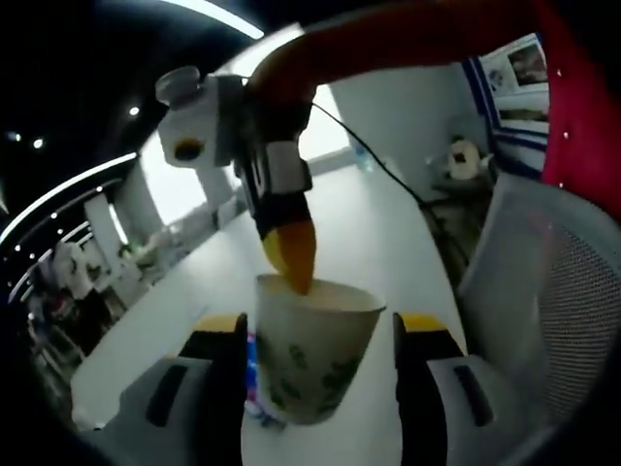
Less than 10 cm from the camera: is that where the spot at pixel (492, 282) is?
No
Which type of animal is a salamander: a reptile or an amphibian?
A salamander is an amphibian.
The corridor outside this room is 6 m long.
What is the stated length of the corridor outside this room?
6 m
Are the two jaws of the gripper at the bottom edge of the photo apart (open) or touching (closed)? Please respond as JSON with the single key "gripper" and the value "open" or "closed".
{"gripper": "open"}
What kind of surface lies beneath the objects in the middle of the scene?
A white table
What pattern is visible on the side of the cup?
Green leaves
